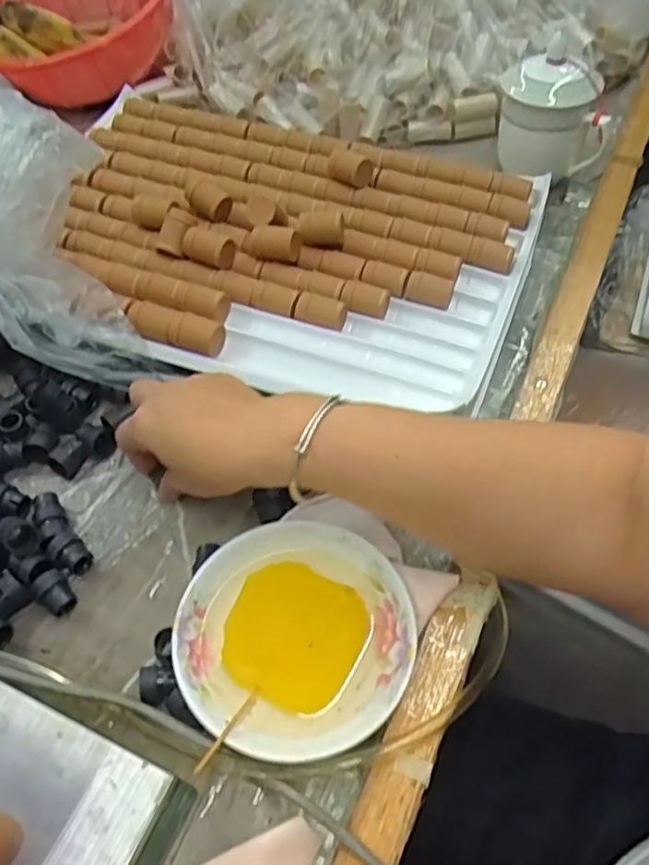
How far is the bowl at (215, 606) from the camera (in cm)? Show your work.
Edges: (171, 642), (417, 642)
Real span ≈ 14.2 cm
Span in the image = 417 − 171 = 246 px
Focal length ≈ 670 px
Distance from the camera = focal length × real span / span in the image = 670 × 14.2 / 246 = 38.7 cm
